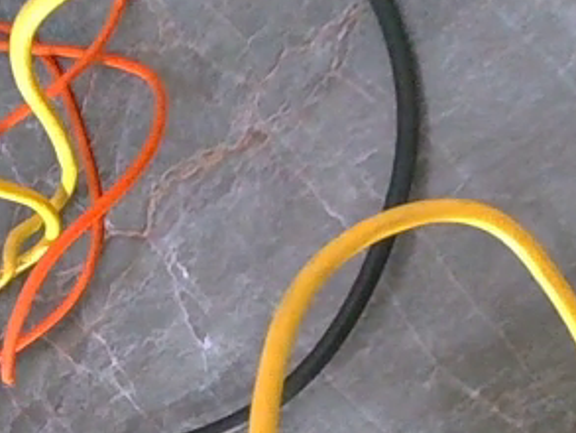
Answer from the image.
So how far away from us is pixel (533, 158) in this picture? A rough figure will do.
4 inches
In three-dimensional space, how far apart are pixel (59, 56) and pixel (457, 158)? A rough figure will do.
3 inches
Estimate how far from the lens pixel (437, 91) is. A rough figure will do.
5 inches
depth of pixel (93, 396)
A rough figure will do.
6 inches
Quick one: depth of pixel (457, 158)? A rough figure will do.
5 inches
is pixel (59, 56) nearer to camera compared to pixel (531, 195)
No
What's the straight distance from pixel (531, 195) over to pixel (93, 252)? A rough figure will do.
3 inches
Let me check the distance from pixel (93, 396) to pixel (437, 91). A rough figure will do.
3 inches
